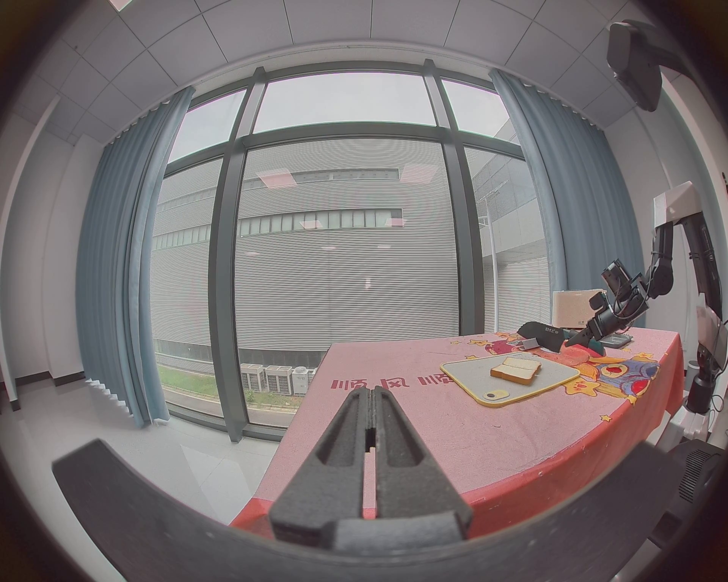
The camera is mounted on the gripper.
**What's the camera's distance to the spot at (334, 349)?**
607 mm

**Estimate the camera's range to the spot at (243, 229).**
1138 mm

**Under 640 mm from the camera, the spot at (427, 334)? Reply YES or NO.**
NO

